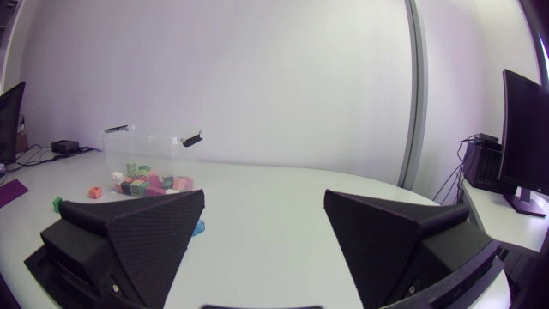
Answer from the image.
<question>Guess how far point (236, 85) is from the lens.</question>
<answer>about 29.9 inches</answer>
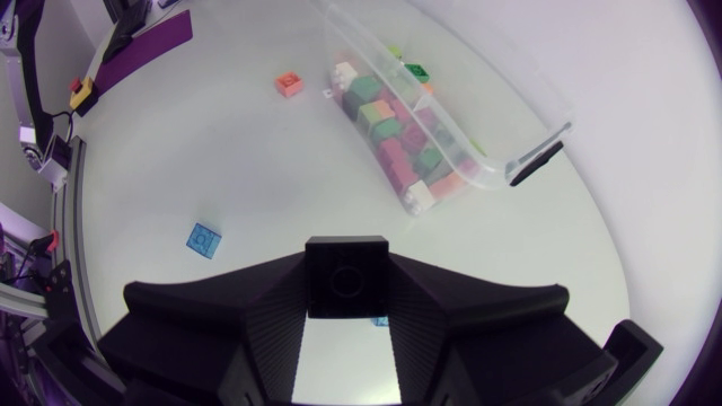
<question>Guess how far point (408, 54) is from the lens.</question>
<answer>about 14.4 inches</answer>
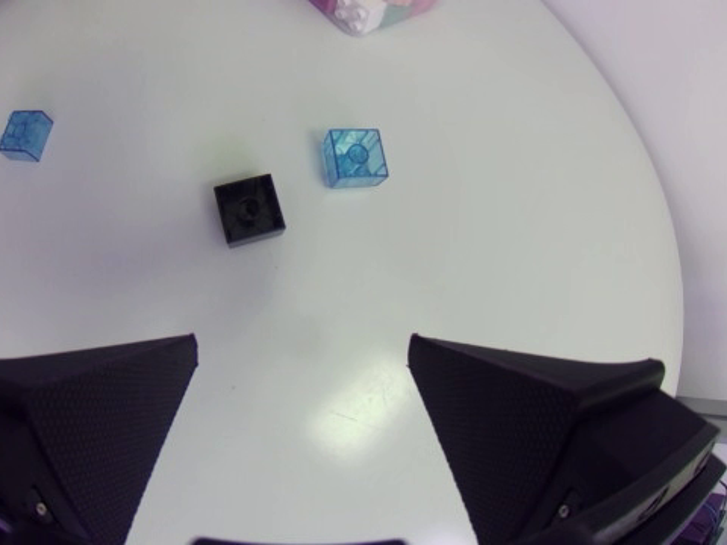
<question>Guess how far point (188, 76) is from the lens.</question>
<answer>about 7.2 inches</answer>
